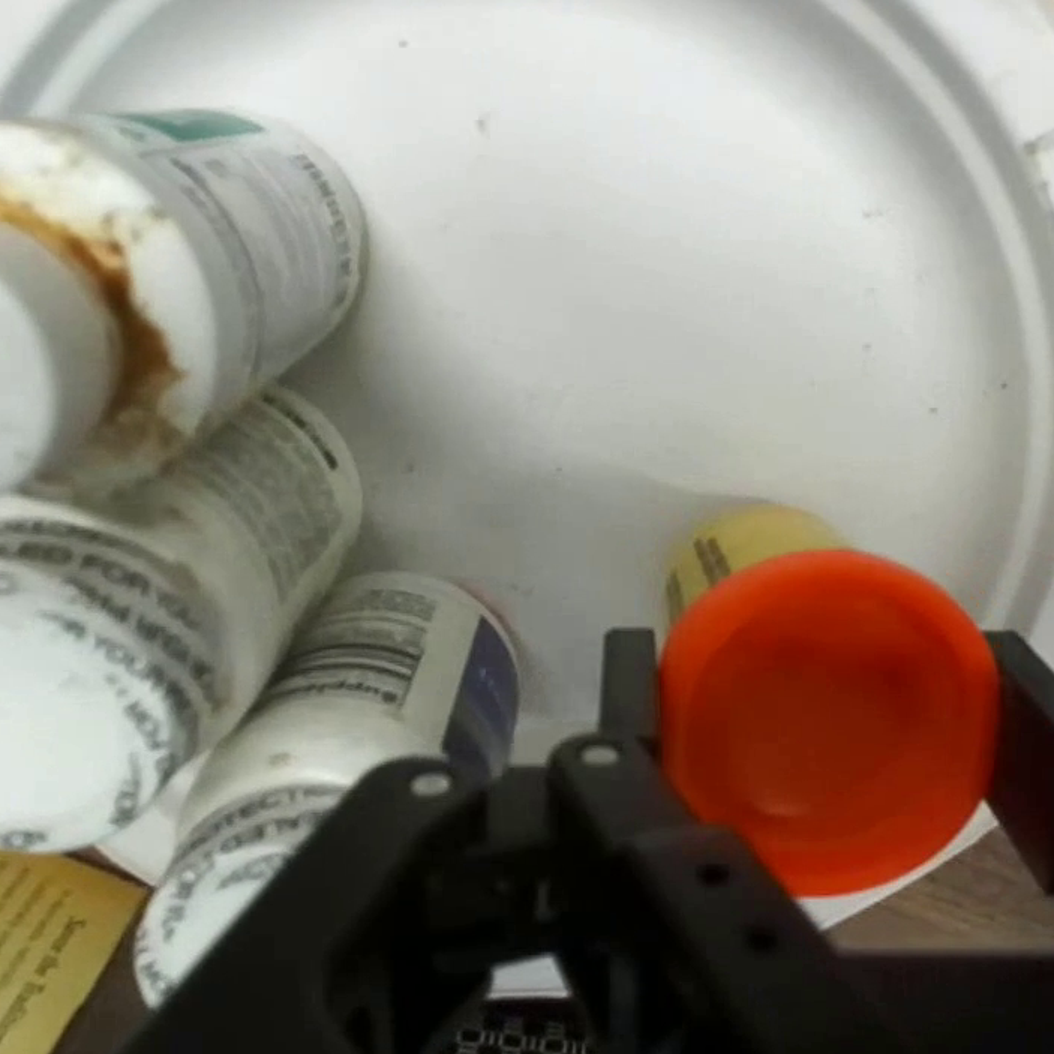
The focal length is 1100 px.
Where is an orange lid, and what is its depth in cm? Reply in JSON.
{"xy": [826, 724], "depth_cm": 15.4}
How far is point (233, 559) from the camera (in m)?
0.146
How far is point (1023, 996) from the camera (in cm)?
9.1
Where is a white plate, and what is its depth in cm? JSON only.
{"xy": [766, 237], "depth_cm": 18.5}
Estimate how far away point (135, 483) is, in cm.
12.7
